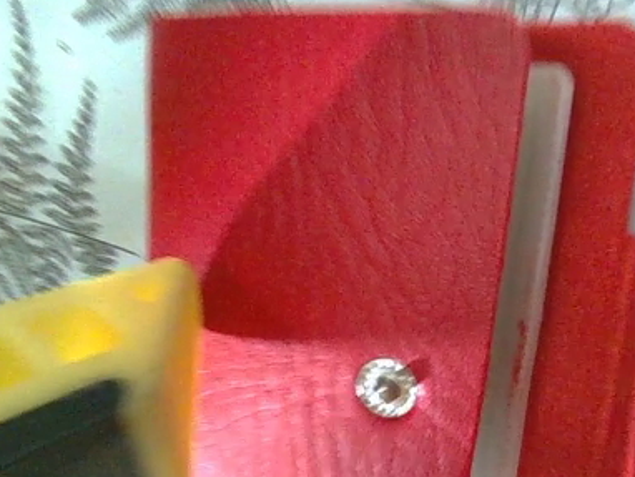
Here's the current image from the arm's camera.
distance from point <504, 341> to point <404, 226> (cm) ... 2.4
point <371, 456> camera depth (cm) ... 11.2
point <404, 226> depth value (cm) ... 10.5
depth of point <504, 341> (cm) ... 10.1
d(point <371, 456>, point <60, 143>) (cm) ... 9.6
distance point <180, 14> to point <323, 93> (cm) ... 3.3
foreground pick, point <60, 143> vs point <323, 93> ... point <323, 93>
